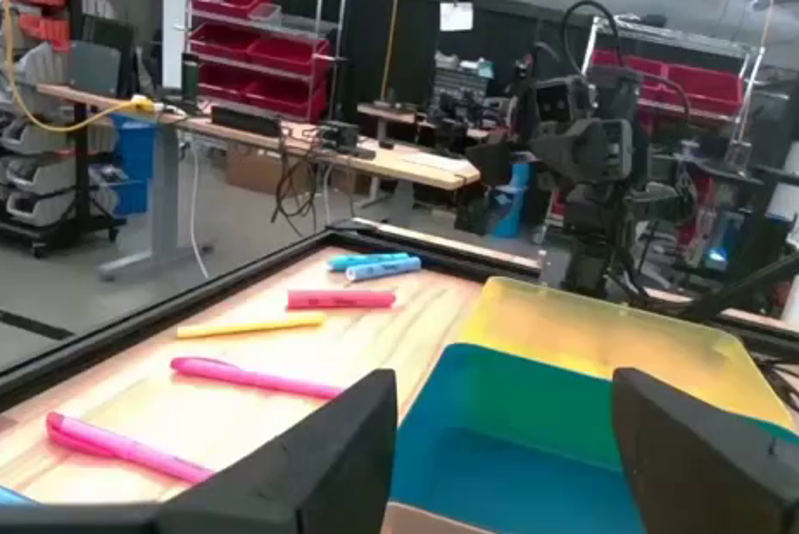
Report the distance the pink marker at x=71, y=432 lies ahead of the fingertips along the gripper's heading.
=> 0.190 meters.
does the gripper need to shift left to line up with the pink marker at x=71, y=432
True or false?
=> True.
